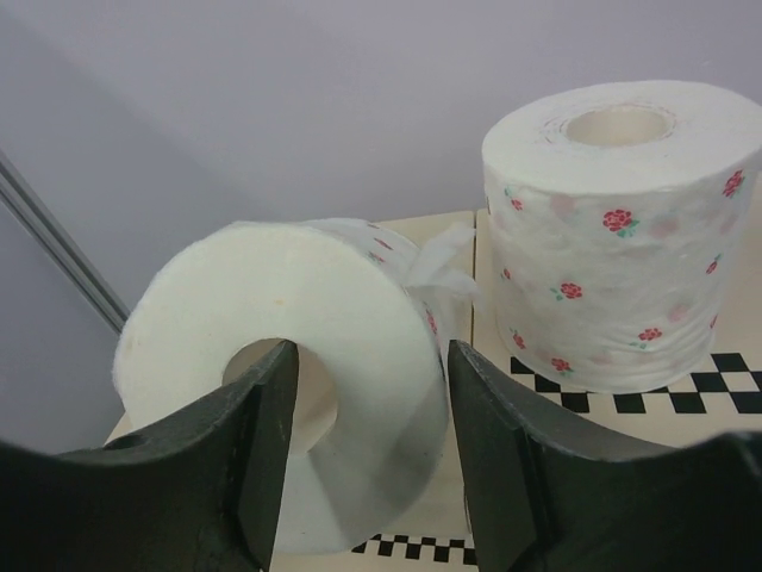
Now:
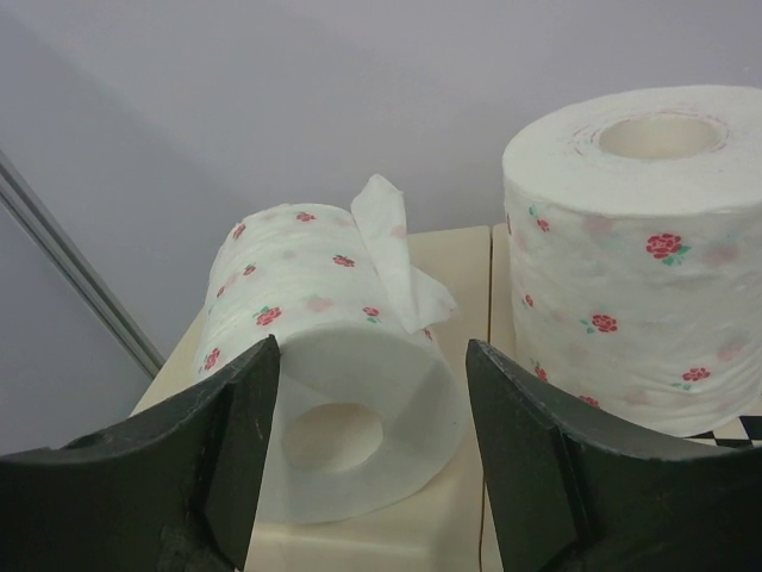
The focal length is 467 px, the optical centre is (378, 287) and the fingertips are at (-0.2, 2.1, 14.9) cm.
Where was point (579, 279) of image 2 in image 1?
[548, 252]
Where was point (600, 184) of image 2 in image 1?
[565, 168]
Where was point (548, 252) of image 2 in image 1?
[521, 228]
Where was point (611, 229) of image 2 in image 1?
[573, 206]
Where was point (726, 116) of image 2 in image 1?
[675, 108]
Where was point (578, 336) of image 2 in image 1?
[549, 303]
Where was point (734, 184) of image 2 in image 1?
[675, 166]
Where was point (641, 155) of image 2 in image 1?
[601, 142]
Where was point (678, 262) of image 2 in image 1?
[629, 234]
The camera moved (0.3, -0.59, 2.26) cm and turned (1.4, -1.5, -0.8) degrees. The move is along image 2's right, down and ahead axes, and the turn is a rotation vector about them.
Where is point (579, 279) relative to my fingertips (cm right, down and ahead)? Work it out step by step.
Match in image 1: (548, 252)
Lens distortion: small
With the camera's turn undone = (548, 252) rotated by (-1.4, 1.5, 0.8) degrees = (562, 266)
Shift in x = 562 − 579 = -17 px
Pixels from centre = 562 − 378 = 184 px
Depth = (focal length × move right − pixels from centre × move ahead) ÷ shift = (467 × 0.3 − 184 × 2.26) ÷ (-17) = (140.1 − 415.84) ÷ (-17) = -275.74 ÷ (-17) = 16.2 cm
Right of the camera = (x − centre x) × depth ÷ focal length = (579 − 378) × 16.2 ÷ 467 = 7.0 cm
Down from the camera = (y − centre y) × depth ÷ focal length = (279 − 287) × 16.2 ÷ 467 = -0.3 cm
Offset = (right, down, depth) − fingertips = (7.0, -0.3, 16.2) − (-0.2, 2.1, 14.9) = (7.2, -2.4, 1.3) cm
Between the fingers? no
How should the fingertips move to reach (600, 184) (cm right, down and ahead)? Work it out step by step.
Match in image 1: (565, 168)
Lens distortion: small
With the camera's turn undone = (565, 168) rotated by (-1.4, 1.5, 0.8) degrees = (580, 182)
Shift in x = 580 − 600 = -20 px
Pixels from centre = 580 − 378 = 202 px
Depth = (focal length × move right − pixels from centre × move ahead) ÷ shift = (467 × 0.3 − 202 × 2.26) ÷ (-20) = (140.1 − 456.52) ÷ (-20) = -316.42 ÷ (-20) = 15.8 cm
Right of the camera = (x − centre x) × depth ÷ focal length = (600 − 378) × 15.8 ÷ 467 = 7.5 cm
Down from the camera = (y − centre y) × depth ÷ focal length = (184 − 287) × 15.8 ÷ 467 = -3.5 cm
Offset = (right, down, depth) − fingertips = (7.5, -3.5, 15.8) − (-0.2, 2.1, 14.9) = (7.7, -5.6, 0.9) cm
Between the fingers? no
